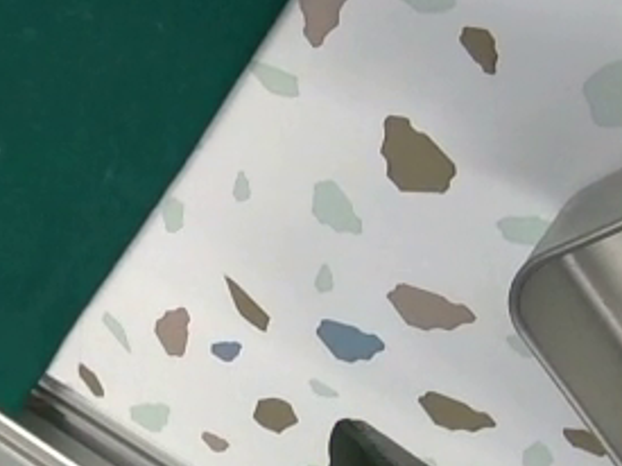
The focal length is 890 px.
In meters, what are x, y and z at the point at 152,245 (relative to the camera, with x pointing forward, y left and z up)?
(0.255, 0.046, -0.004)

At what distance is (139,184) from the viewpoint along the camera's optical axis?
24.4 cm

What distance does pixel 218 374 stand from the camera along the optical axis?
0.268 m

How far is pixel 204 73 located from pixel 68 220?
0.075 m

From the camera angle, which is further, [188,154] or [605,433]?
[188,154]

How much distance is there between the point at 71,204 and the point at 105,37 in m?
0.057

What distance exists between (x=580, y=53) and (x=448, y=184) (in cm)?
3.9

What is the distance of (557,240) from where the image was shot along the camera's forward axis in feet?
0.545

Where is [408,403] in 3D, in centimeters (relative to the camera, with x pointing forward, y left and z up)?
(23.8, -2.5, -4.5)

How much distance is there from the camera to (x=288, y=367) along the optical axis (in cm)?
25.2

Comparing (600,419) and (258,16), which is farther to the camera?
(258,16)

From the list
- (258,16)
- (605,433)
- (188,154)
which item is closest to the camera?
(605,433)

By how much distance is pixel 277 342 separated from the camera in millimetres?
250

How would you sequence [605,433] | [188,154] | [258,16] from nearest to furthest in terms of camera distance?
1. [605,433]
2. [258,16]
3. [188,154]

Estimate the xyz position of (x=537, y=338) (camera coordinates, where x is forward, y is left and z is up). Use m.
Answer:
(0.177, -0.042, -0.020)

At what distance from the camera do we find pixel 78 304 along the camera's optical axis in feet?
0.927

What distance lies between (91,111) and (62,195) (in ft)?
0.110

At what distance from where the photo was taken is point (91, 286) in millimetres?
275

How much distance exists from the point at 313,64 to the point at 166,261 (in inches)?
3.16

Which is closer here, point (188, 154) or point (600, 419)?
point (600, 419)

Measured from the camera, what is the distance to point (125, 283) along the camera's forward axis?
0.269m

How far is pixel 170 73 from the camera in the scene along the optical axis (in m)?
0.221

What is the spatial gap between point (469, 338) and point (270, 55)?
0.081 metres
